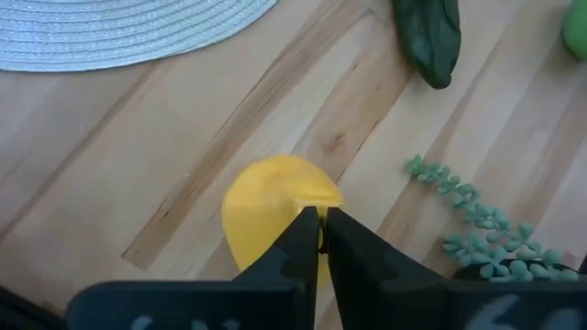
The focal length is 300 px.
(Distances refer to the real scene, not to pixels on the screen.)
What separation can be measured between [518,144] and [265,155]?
22.6 cm

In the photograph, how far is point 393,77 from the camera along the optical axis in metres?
0.240

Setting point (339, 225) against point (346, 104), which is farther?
point (346, 104)

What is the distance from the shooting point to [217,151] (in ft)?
0.717

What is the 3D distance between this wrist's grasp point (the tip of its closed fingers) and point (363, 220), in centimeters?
13.3

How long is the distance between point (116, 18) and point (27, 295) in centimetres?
18.3

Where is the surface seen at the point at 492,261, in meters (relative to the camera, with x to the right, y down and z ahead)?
(0.129, 0.061, 0.192)

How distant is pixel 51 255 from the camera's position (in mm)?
187

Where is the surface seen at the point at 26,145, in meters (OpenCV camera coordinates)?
(-0.168, -0.014, 0.182)

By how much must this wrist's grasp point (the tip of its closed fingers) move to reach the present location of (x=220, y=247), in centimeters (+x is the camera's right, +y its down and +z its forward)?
(-6.5, 3.8, 10.6)

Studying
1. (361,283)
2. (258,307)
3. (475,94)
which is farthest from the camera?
(475,94)

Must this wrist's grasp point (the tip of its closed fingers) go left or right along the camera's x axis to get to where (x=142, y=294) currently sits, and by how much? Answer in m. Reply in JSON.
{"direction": "left", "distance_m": 0.028}

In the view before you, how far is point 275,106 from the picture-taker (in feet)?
0.758

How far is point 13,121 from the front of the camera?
180mm

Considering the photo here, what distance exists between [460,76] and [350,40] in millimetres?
99

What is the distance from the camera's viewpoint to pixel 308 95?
0.238 meters

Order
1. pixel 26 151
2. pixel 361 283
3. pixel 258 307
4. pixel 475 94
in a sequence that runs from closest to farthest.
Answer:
pixel 258 307
pixel 361 283
pixel 26 151
pixel 475 94

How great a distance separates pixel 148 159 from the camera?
0.671 ft

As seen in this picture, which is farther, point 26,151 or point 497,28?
point 497,28

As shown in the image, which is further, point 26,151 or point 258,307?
point 26,151

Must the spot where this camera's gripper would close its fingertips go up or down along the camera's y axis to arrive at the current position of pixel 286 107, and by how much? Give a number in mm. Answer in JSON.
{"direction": "up", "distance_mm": 67}

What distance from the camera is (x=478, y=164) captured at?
25.4cm

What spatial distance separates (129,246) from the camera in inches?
7.96

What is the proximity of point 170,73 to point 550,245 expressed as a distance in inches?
13.80

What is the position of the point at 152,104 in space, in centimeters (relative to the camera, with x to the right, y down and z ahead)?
(-9.9, -4.4, 20.4)

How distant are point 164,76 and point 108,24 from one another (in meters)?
0.045

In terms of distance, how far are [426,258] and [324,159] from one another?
0.382 ft
